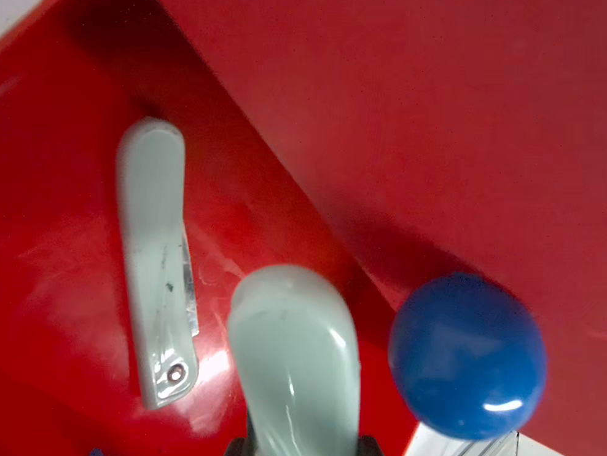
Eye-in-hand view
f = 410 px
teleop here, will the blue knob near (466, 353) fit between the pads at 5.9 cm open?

Yes.

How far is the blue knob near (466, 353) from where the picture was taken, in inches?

2.8 in.

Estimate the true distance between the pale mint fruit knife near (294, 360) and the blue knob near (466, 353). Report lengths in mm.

31 mm.

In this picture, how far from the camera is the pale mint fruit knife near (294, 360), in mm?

79 mm.

